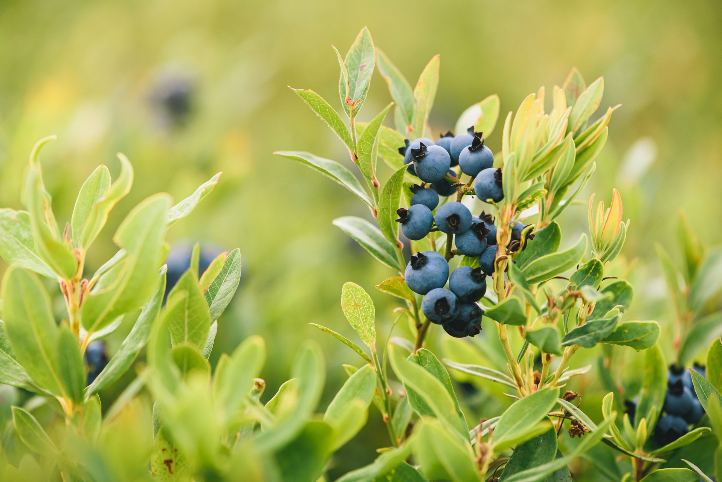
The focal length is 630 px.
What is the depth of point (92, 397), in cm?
11.3
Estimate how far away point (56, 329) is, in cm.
10.5
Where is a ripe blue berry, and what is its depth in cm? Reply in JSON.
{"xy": [426, 272], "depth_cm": 12.1}
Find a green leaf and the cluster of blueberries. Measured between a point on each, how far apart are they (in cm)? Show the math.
Green leaf: at (132, 267), depth ≈ 10.0 cm
Cluster of blueberries: at (678, 405), depth ≈ 14.8 cm
Offset across the image ≈ 11.6 cm
Depth offset = 14.8 − 10.0 = 4.8 cm
Straight-line distance = √(offset across the image² + depth offset²) = √(11.6² + 4.8²) = 12.6 cm
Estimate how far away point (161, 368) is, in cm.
9.5
